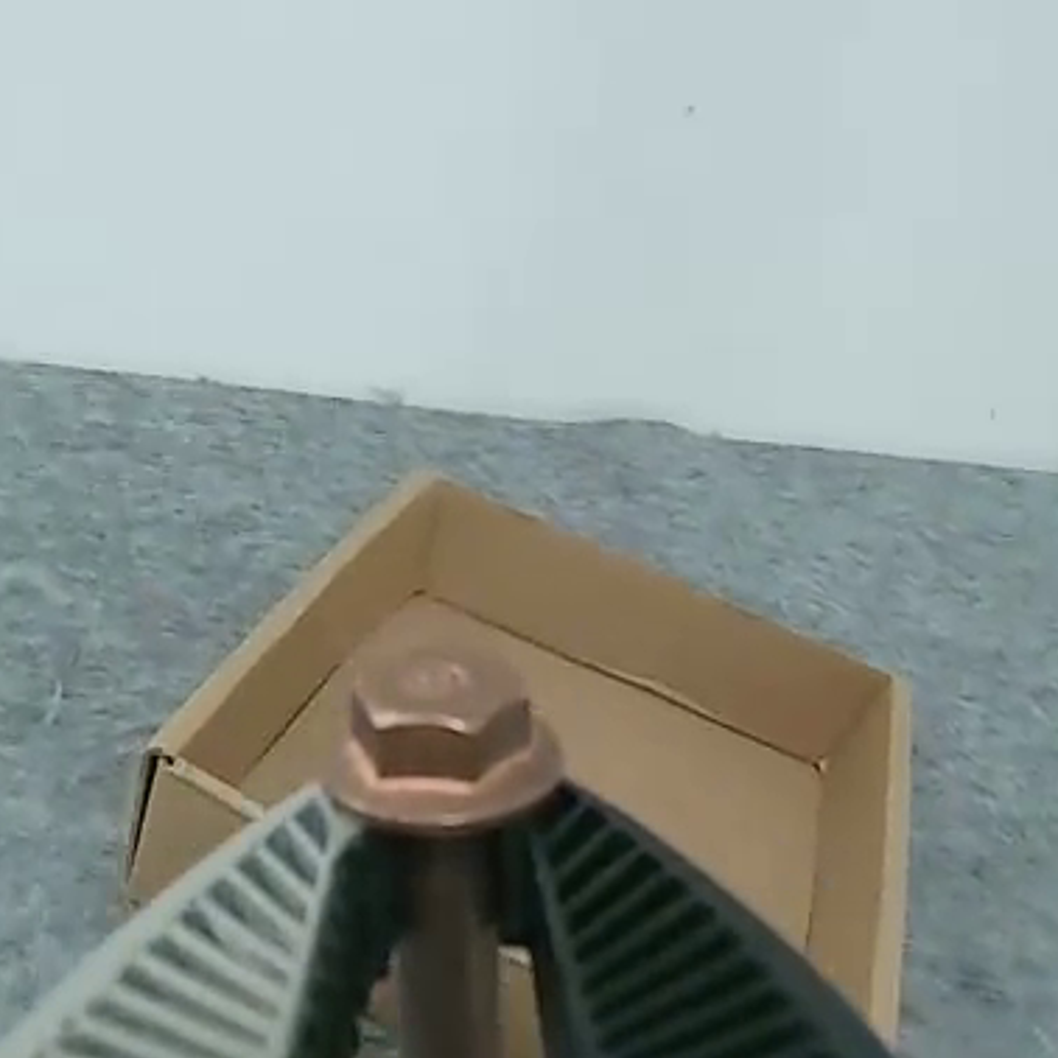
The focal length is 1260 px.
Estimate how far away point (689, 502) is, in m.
0.51
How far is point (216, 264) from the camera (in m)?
0.44
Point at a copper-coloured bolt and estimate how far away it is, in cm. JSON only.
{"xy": [446, 754], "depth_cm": 10.7}
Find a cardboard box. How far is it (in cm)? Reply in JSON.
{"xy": [757, 745], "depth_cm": 38.4}
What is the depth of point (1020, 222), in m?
0.56
